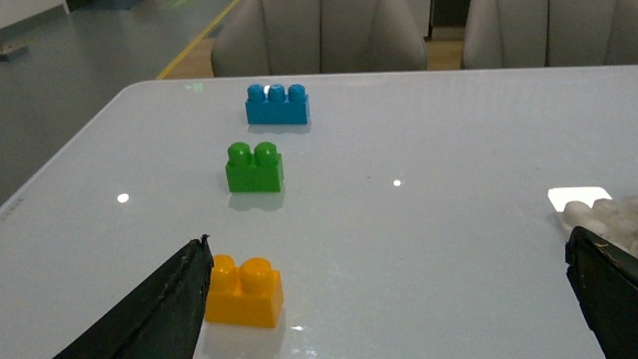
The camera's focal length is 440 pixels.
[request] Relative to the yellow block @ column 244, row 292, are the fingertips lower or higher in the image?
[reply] higher
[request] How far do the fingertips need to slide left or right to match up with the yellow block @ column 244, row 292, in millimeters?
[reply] 86 left
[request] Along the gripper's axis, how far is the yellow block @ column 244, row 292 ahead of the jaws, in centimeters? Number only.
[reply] 17.6
